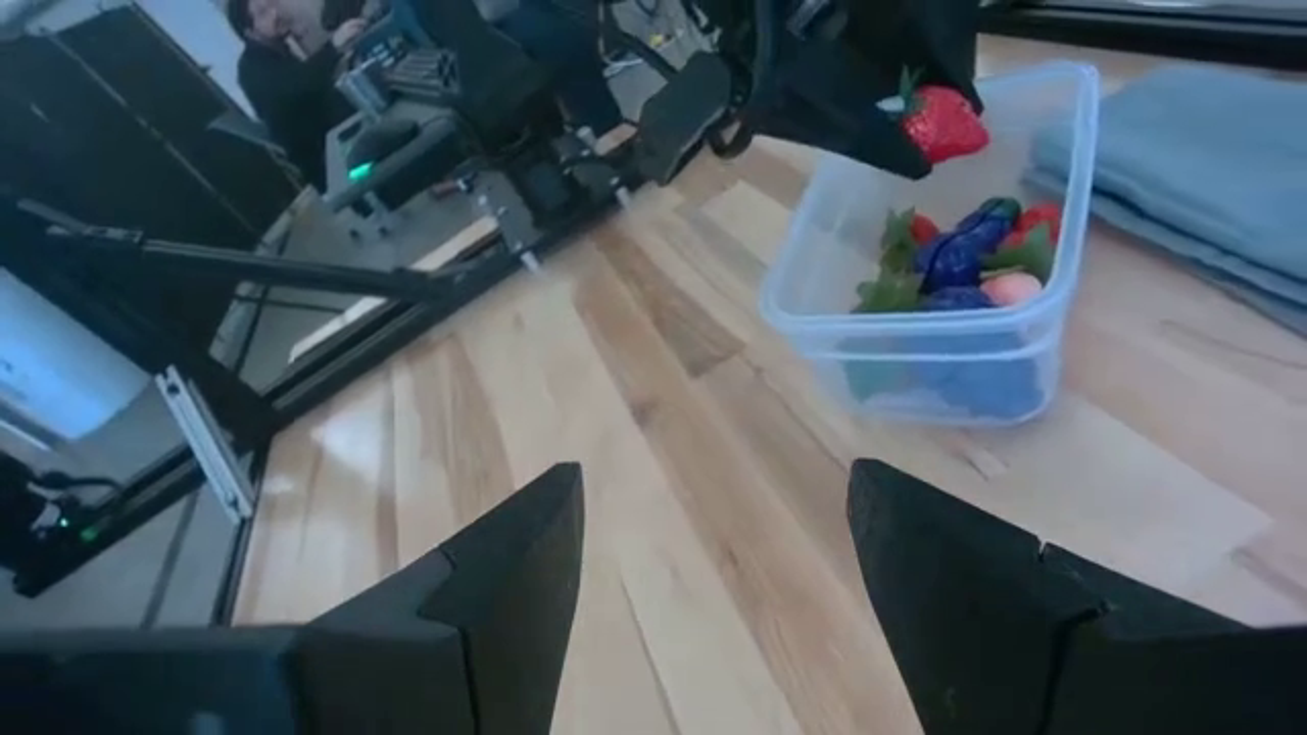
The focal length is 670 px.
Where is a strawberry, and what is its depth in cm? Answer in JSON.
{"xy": [942, 123], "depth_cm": 26.3}
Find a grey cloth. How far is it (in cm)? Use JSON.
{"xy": [1199, 166], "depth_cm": 31.7}
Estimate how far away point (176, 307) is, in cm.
57.0
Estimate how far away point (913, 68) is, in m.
0.278
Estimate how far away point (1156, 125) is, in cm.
34.8
